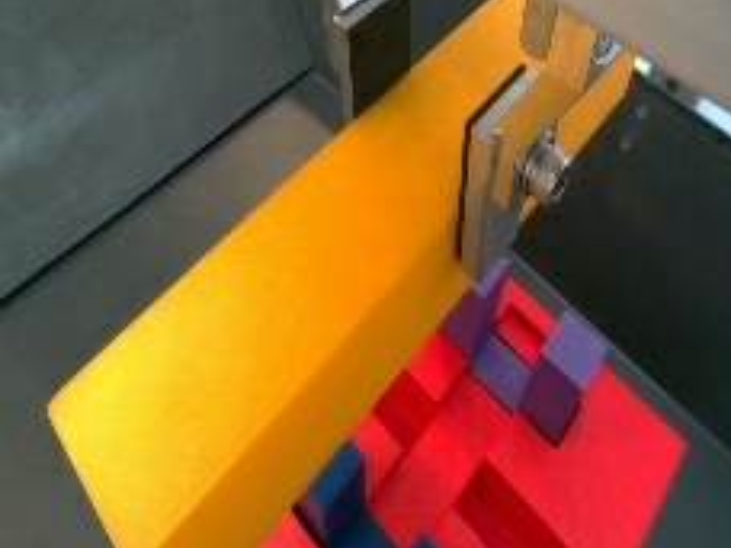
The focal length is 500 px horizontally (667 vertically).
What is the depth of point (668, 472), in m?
0.320
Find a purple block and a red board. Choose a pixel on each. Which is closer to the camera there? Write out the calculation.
Purple block: pixel (498, 366), depth ≈ 35.8 cm
Red board: pixel (546, 543), depth ≈ 31.6 cm
Depths: 31.6 < 35.8
Answer: red board
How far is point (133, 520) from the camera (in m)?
0.090
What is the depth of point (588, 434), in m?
0.329
